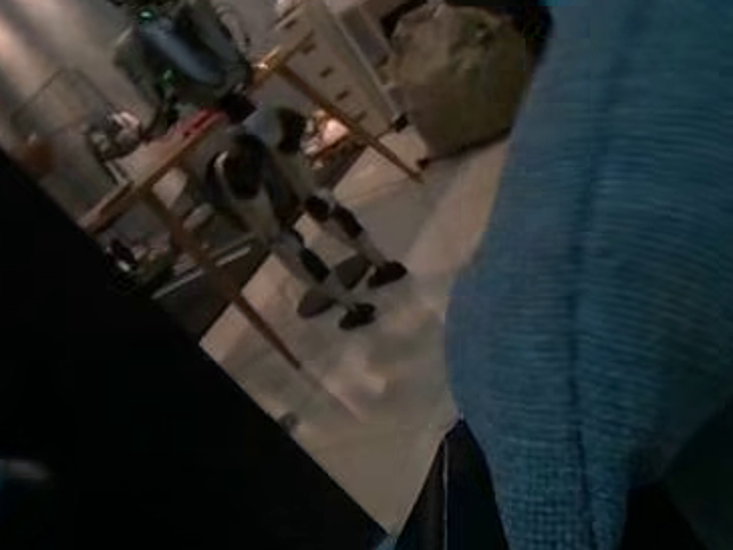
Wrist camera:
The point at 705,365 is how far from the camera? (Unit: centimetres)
6.9 centimeters
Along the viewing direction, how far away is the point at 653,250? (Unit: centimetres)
6.9 centimeters
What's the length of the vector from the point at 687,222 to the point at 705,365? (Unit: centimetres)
1.3 centimeters
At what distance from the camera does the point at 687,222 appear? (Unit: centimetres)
6.9 centimeters
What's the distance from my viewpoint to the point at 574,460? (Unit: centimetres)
6.8 centimeters
